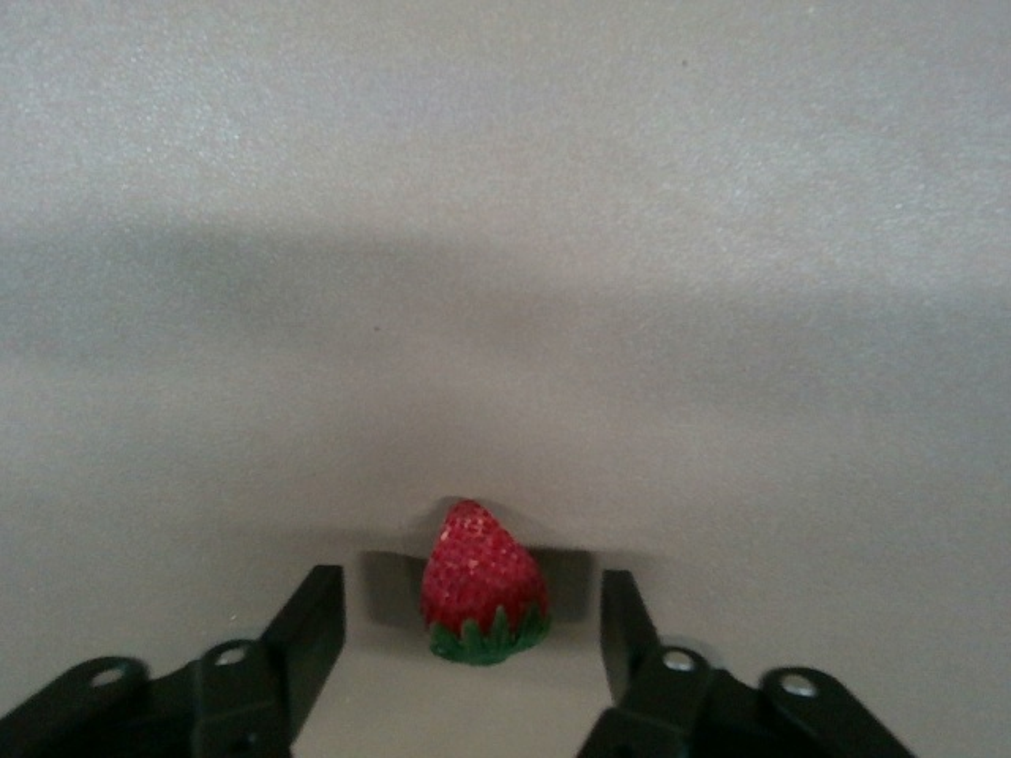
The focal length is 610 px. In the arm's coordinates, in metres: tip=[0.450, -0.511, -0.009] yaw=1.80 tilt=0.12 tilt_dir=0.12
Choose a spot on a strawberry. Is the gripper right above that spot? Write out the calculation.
Strawberry: pixel (482, 583)
Going straight down, the gripper lands at: (472, 617)
Gap right in the picture ≈ 0.004 m
Gap up in the picture ≈ 0.024 m
Picture right, in the arm's axes = (cos(yaw), sin(yaw)) = (cos(1.80), sin(1.80)) = (-0.227, 0.974)
Picture up, in the arm's axes = (-sin(yaw), cos(yaw)) = (-0.974, -0.227)
Move = gap right × picture right + gap up × picture up = 0.004 × (-0.227, 0.974) + 0.024 × (-0.974, -0.227) = (-0.024, -0.002) m
Goal = tip + move = (0.450, -0.511) + (-0.024, -0.002) = (0.426, -0.513) m
Length of the move = √((-0.024)² + (-0.002)²) = 0.024 m
Lined up (within 0.02 m)? 0.024 ≥ 0.02, so no
